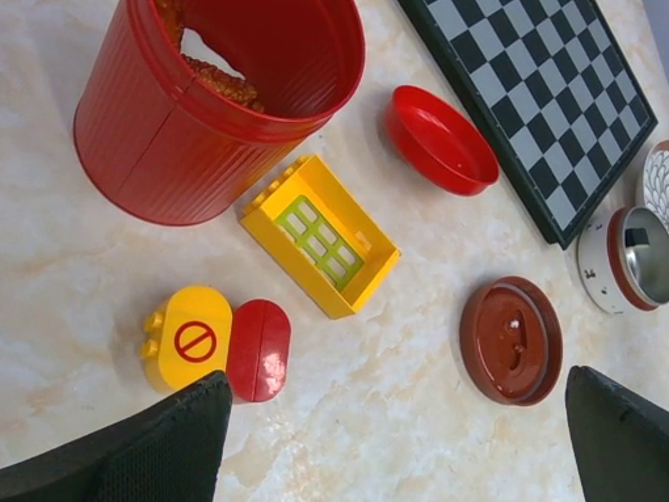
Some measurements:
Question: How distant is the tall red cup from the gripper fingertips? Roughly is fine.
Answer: 18 centimetres, roughly.

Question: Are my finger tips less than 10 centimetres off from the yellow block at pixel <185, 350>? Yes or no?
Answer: No.

